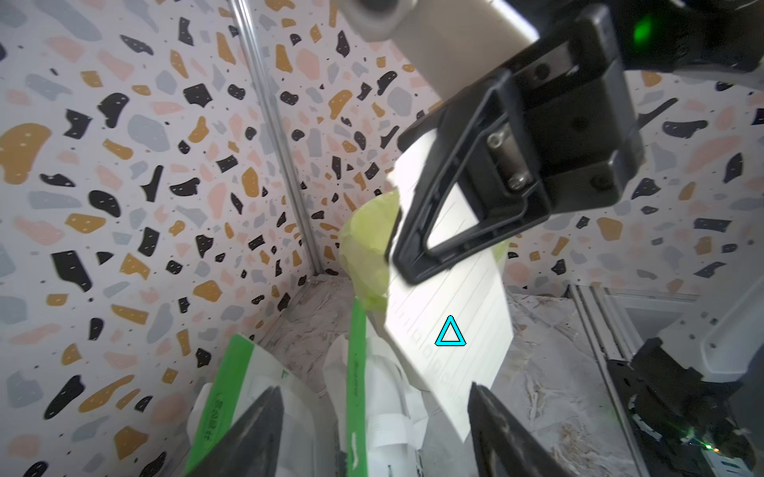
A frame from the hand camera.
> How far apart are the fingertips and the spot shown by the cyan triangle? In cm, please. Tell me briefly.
5.0 cm.
